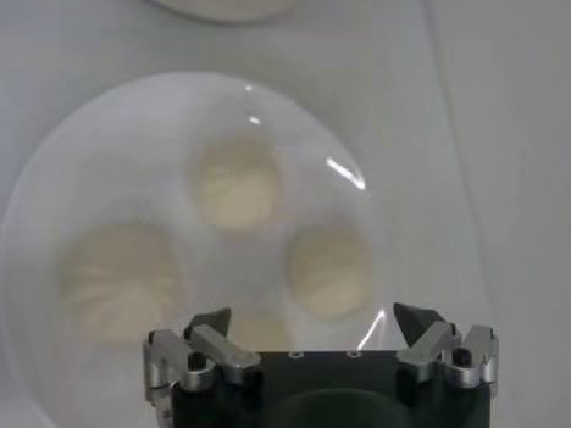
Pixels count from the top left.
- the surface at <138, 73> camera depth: 13.4 in.
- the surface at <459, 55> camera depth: 20.4 in.
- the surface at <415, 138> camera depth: 19.3 in.
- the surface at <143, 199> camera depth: 12.3 in.
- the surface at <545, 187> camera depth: 17.3 in.
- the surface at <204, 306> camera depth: 12.6 in.
